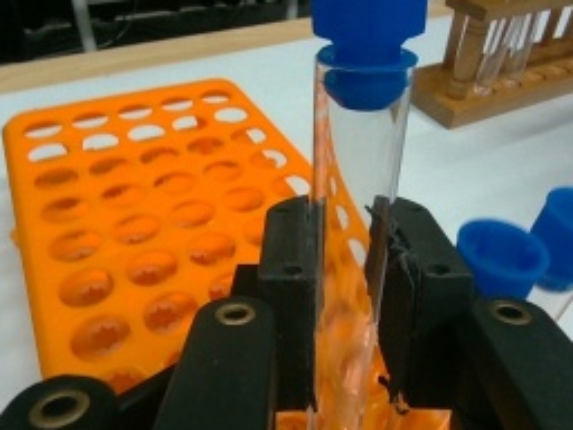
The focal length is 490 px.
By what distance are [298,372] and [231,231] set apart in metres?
0.112

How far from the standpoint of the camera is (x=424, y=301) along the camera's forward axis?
73mm

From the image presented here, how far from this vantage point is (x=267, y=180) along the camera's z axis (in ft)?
0.709

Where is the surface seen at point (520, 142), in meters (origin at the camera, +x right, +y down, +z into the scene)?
(0.167, -0.052, 0.342)

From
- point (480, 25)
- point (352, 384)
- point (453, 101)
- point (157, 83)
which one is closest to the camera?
point (352, 384)

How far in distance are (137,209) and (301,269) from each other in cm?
13.6

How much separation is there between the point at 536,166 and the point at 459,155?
0.050 meters

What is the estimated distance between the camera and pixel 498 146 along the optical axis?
13.23 inches

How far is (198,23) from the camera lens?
6.962 ft

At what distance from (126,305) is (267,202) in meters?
0.072

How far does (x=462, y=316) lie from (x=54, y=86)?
38.1cm

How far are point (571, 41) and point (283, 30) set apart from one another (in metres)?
0.288

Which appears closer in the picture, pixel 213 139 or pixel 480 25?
pixel 213 139

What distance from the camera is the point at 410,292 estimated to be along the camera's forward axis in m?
0.075

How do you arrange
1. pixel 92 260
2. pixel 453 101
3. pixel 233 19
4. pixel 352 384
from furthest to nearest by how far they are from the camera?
pixel 233 19, pixel 453 101, pixel 92 260, pixel 352 384

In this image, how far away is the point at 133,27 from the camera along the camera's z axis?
203.3 centimetres

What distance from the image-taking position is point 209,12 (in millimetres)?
2212

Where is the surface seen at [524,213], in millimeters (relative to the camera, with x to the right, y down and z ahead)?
(141, -1, 283)

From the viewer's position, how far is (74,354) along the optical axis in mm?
146

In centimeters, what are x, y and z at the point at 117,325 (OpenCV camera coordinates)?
(-5.4, 3.6, 15.6)

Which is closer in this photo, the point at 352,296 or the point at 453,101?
the point at 352,296

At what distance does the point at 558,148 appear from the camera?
338mm

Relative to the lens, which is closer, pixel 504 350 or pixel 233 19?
pixel 504 350
